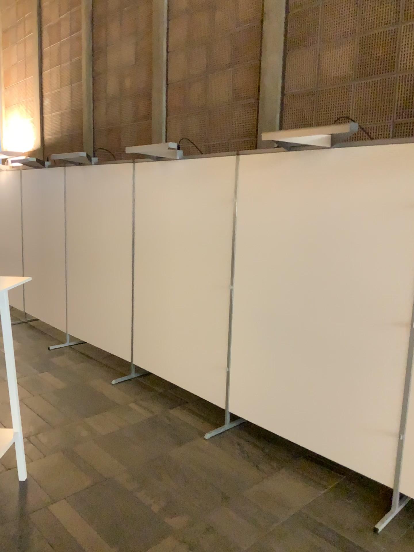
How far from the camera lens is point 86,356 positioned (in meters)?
4.69

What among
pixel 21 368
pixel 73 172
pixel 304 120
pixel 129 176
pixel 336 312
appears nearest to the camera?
pixel 336 312

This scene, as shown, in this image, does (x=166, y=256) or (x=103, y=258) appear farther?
(x=103, y=258)

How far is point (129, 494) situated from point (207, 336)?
122cm

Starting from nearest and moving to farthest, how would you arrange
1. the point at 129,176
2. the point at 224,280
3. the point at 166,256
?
the point at 224,280 < the point at 166,256 < the point at 129,176

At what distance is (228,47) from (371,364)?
242cm

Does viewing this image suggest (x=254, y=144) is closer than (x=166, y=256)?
Yes

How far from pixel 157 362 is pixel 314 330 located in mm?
1643

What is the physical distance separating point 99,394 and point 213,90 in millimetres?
2597

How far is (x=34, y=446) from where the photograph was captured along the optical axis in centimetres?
298

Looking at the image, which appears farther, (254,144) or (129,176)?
(129,176)

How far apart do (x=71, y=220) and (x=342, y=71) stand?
316 centimetres

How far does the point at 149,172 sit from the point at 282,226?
146 centimetres

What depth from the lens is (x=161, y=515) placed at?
2363 millimetres

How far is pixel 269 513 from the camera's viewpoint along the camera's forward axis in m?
2.41

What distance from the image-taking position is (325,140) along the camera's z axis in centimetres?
237

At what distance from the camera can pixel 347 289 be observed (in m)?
2.53

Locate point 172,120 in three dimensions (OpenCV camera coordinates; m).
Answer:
(-0.28, -1.26, 3.87)

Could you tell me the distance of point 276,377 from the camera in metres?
2.94

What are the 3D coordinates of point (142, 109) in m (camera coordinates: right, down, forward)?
(-0.58, -1.46, 4.18)

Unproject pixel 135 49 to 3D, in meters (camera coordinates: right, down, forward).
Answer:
(-0.64, -2.01, 4.16)

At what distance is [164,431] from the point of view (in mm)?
3221

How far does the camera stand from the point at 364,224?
7.97ft
